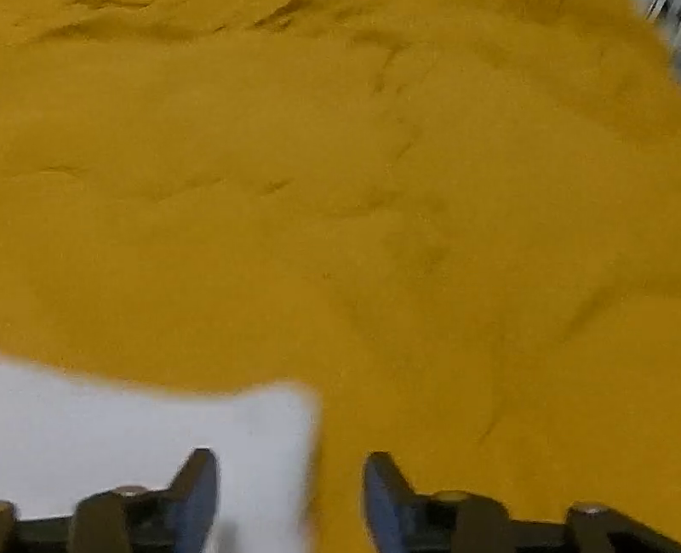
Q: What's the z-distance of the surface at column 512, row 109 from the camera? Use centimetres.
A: roughly 52.6 centimetres
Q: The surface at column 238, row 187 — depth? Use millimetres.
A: roughly 354 millimetres
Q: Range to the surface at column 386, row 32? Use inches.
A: roughly 24.9 inches
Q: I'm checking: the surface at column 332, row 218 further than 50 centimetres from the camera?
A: nope
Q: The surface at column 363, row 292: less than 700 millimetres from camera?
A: yep
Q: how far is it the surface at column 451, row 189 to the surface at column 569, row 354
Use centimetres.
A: roughly 14.1 centimetres
